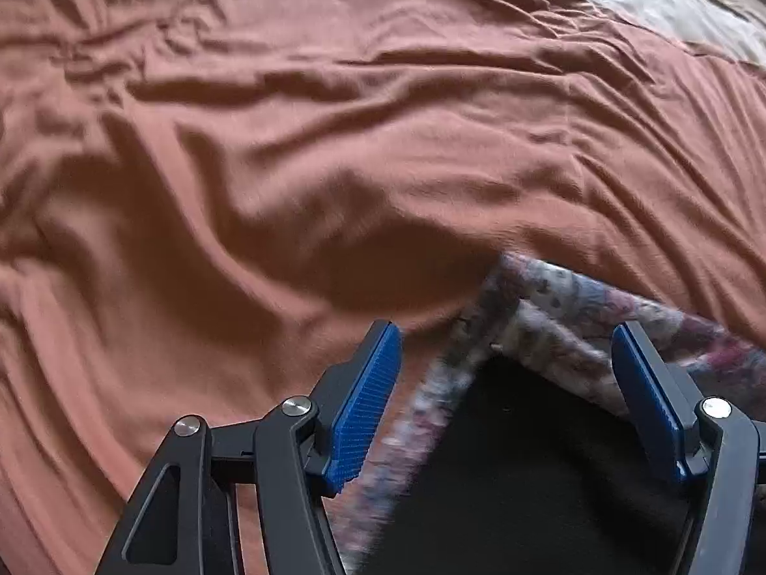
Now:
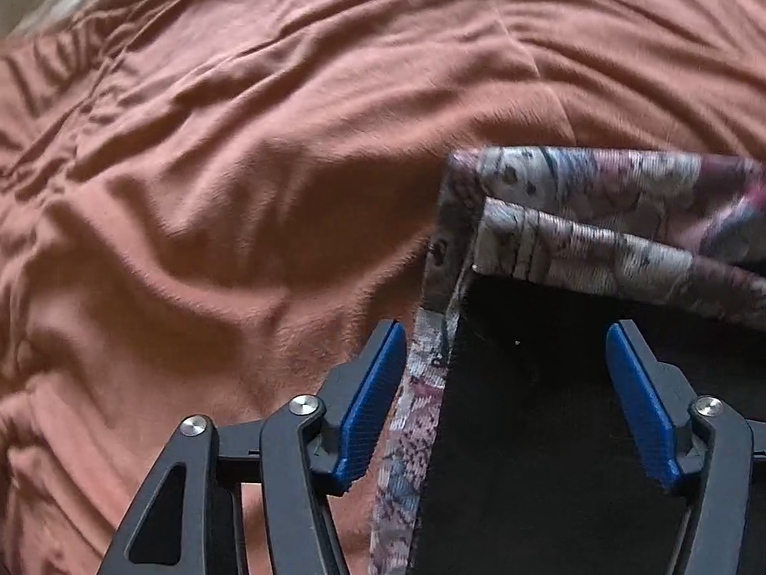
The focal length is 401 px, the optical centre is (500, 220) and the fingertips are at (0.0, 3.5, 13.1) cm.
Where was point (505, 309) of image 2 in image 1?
[508, 382]
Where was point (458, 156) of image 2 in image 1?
[509, 256]
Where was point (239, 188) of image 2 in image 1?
[314, 203]
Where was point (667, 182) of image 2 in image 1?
[654, 327]
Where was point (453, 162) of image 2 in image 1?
[504, 261]
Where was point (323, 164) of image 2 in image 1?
[397, 216]
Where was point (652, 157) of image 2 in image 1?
[649, 305]
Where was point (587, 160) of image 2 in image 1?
[602, 292]
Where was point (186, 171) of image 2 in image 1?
[266, 159]
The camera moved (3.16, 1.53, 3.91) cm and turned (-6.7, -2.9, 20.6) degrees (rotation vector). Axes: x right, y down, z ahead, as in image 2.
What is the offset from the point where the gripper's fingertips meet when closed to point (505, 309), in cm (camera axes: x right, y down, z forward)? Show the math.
Match in image 1: (508, 382)
Lens distortion: small
With the camera's turn undone = (508, 382) rotated by (6.7, 2.9, -20.6) degrees = (574, 315)
Parallax in x = 574 - 505 = 69 px
Pixels from centre = 574 - 500 = 74 px
Depth = (focal length × move right - pixels from centre × move ahead) / parallax = (401 × 3.16 - 74 × 3.91) / 69 = (1267.16 - 289.34) / 69 = 977.82 / 69 = 14.2 cm
Right of the camera = (x - centre x) × depth / focal length = (505 - 500) × 14.2 / 401 = 0.2 cm
Down from the camera = (y - centre y) × depth / focal length = (309 - 220) × 14.2 / 401 = 3.2 cm
Offset = (right, down, depth) - fingertips = (0.2, 3.2, 14.2) - (0.0, 3.5, 13.1) = (0.2, -0.3, 1.1) cm
Between the fingers? maybe
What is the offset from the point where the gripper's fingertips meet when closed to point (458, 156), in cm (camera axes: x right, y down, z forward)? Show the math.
Match in image 1: (509, 256)
Lens distortion: small
With the camera's turn undone = (509, 256) rotated by (6.7, 2.9, -20.6) degrees = (533, 201)
Parallax in x = 533 - 458 = 75 px
Pixels from centre = 533 - 500 = 33 px
Depth = (focal length × move right - pixels from centre × move ahead) / parallax = (401 × 3.16 - 33 × 3.91) / 75 = (1267.16 - 129.03) / 75 = 1138.13 / 75 = 15.2 cm
Right of the camera = (x - centre x) × depth / focal length = (458 - 500) × 15.2 / 401 = -1.6 cm
Down from the camera = (y - centre y) × depth / focal length = (156 - 220) × 15.2 / 401 = -2.4 cm
Offset = (right, down, depth) - fingertips = (-1.6, -2.4, 15.2) - (0.0, 3.5, 13.1) = (-1.6, -5.9, 2.1) cm
Between the fingers? no
